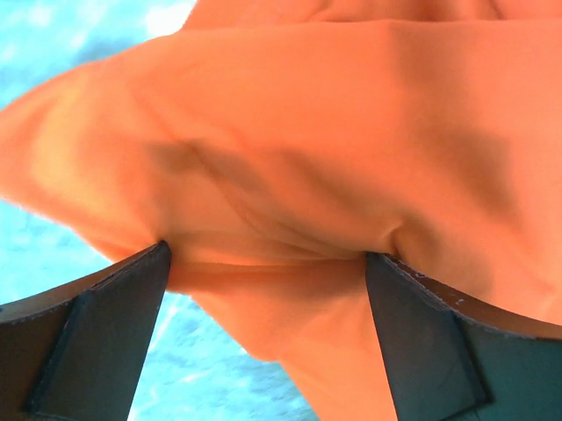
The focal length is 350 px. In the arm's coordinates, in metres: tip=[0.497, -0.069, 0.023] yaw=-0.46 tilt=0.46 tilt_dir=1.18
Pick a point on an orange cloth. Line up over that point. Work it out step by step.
Orange cloth: pixel (276, 139)
Where the gripper would land: (266, 253)
Gap right in the image ≈ 0.004 m
Gap up in the image ≈ 0.050 m
Image right, in the arm's axes = (cos(yaw), sin(yaw)) = (cos(-0.46), sin(-0.46)) = (0.896, -0.444)
Image up, in the arm's axes = (-sin(yaw), cos(yaw)) = (0.444, 0.896)
Move = gap right × image right + gap up × image up = 0.004 × (0.896, -0.444) + 0.050 × (0.444, 0.896) = (0.026, 0.043) m
New position = tip + move = (0.497, -0.069) + (0.026, 0.043) = (0.523, -0.026) m
Length of the move = √(0.026² + 0.043²) = 0.050 m
Lined up to begin with (within 0.02 m)? 0.050 ≥ 0.02, so no
